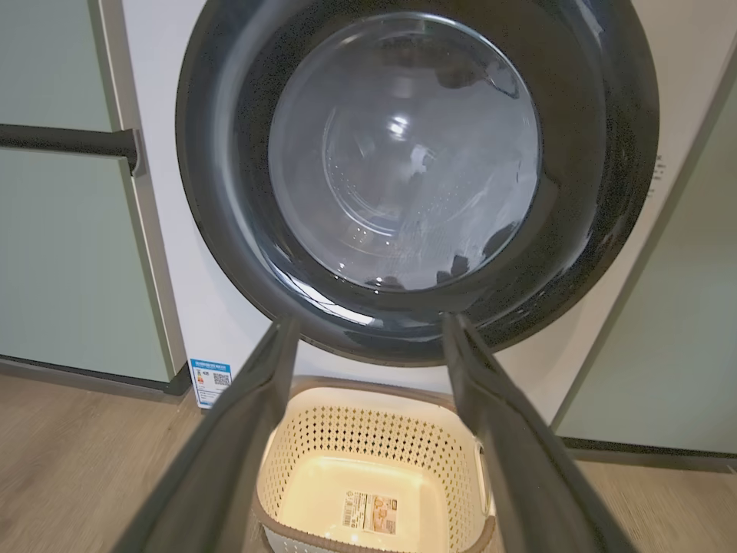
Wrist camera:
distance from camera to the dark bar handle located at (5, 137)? Its depth is about 44.6 cm.
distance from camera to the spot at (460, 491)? Its depth is about 52.7 cm.
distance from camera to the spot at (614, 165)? Its depth is about 34.0 cm.
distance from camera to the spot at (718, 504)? Its depth is about 60.3 cm.
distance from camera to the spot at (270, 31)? Its depth is about 34.2 cm.
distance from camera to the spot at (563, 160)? Its depth is about 35.2 cm.
